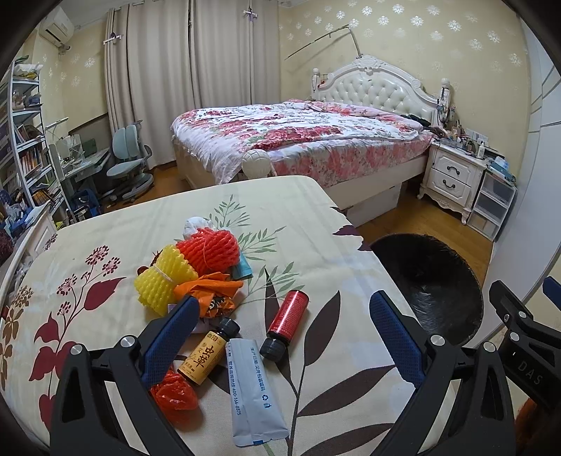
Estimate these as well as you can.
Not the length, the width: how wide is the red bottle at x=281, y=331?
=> ~0.9 in
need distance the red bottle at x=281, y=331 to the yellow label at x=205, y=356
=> ~2.7 in
